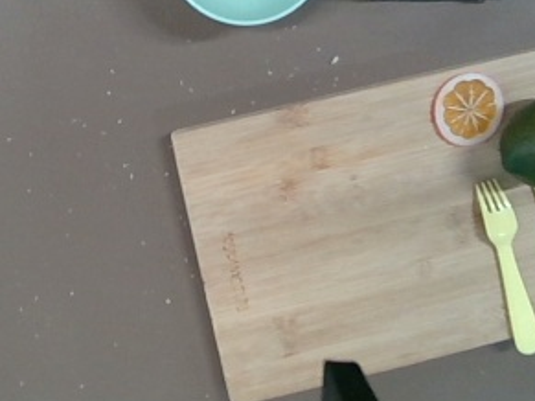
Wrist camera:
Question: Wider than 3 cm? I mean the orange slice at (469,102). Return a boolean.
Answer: True

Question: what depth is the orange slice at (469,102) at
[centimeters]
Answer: About 56 cm

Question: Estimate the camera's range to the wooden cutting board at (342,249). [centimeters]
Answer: About 57 cm

